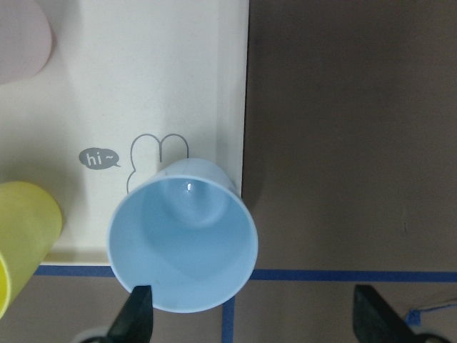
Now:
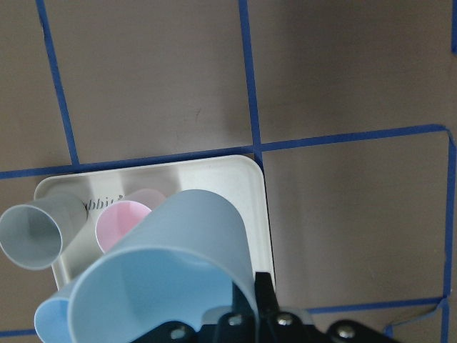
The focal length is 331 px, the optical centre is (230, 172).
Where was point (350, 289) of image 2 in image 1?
[364, 247]
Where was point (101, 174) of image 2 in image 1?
out of view
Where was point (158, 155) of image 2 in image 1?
out of view
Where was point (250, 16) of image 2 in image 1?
out of view
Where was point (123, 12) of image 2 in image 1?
out of view
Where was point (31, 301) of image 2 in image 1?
out of view
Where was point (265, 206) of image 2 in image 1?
[245, 63]
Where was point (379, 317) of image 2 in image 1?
[400, 298]
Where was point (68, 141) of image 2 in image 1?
out of view
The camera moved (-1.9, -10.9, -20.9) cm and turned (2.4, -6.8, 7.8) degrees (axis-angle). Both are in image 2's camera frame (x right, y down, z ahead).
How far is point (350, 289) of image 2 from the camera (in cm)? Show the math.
In image 1: (364, 247)
Lens distortion: small
Corrected for the turn = (364, 247) rotated by (-2.4, 6.8, -7.8) degrees = (425, 244)
Parallax in x = 425 − 350 = 75 px
Pixels from centre = 425 − 230 = 195 px
Depth = (focal length × move right − pixels from centre × move ahead) ÷ parallax = (331 × (-1.9) − 195 × (-20.9)) ÷ 75 = (-628.9 − (-4075.5)) ÷ 75 = 3446.6 ÷ 75 = 46.0 cm
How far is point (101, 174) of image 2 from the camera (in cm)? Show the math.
In image 1: out of view, so can't triangulate
Estimated depth ≈ 43.4 cm
